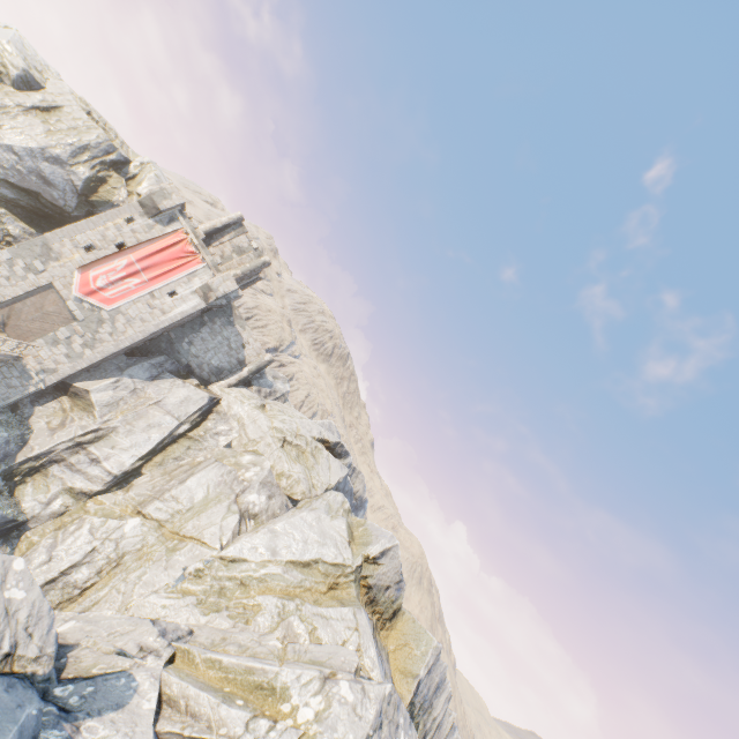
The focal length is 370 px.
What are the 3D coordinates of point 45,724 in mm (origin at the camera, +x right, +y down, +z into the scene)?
(-8047, 8821, 9180)

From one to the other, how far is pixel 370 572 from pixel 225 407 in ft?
57.1

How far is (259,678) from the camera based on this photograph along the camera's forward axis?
12.7m

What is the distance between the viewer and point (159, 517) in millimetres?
21109

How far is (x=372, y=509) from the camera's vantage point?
3073 inches

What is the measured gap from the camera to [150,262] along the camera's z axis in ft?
91.5

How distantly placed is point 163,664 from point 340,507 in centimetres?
1470

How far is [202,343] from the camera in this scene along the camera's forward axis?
105 ft

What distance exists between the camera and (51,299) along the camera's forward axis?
25.7m

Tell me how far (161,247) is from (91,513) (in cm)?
1884

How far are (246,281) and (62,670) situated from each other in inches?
1363

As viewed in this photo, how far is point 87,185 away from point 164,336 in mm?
12214

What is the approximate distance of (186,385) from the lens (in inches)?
1178

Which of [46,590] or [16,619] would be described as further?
[46,590]

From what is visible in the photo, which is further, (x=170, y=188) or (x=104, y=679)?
(x=170, y=188)

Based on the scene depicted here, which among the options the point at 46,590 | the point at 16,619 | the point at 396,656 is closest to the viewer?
the point at 16,619

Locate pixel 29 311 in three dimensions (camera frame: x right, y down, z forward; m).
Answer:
(-23.15, -3.97, 25.16)

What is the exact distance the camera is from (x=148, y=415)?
2711 centimetres

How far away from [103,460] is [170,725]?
18.0 meters

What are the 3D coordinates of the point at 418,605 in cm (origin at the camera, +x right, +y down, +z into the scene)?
(852, 4098, 6412)

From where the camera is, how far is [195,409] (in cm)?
2877

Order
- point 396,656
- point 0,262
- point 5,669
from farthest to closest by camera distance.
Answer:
1. point 0,262
2. point 396,656
3. point 5,669

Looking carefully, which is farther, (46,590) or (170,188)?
(170,188)
